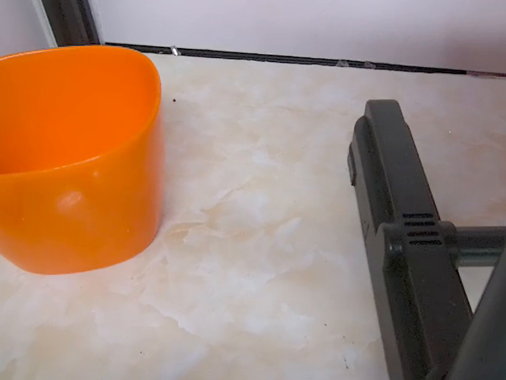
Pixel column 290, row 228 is 0 mm above the counter.
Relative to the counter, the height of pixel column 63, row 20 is 16 mm.
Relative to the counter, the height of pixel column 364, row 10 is 28 mm.
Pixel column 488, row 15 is 30 mm above the counter.
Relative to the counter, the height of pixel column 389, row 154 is 35 mm.
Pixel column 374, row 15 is 25 mm above the counter.
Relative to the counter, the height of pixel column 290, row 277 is 0 mm.
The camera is 187 mm above the counter.
